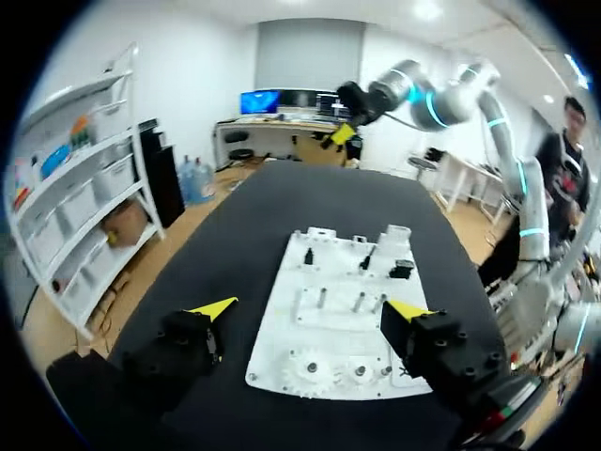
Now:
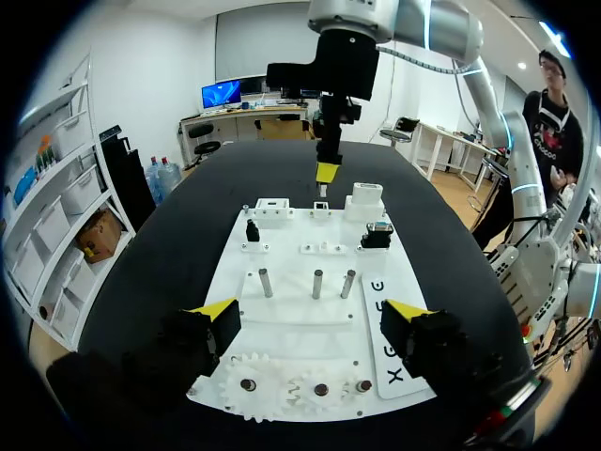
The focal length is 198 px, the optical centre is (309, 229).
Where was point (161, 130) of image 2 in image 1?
[196, 129]
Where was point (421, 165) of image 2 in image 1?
[444, 195]
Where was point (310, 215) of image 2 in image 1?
[351, 246]
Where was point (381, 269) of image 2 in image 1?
[402, 295]
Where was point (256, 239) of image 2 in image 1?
[310, 262]
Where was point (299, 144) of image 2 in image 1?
[337, 171]
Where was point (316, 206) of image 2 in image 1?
[357, 239]
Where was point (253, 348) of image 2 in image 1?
[309, 344]
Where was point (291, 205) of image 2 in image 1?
[337, 236]
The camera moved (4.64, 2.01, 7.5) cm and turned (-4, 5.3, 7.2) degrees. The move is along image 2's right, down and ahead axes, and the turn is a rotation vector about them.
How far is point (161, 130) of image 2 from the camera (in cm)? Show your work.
In image 1: (196, 129)
Lens distortion: too large to triangulate
Estimated depth ≈ 164.8 cm
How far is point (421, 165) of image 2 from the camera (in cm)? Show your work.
In image 1: (444, 195)
Lens distortion: too large to triangulate
Estimated depth ≈ 249.8 cm
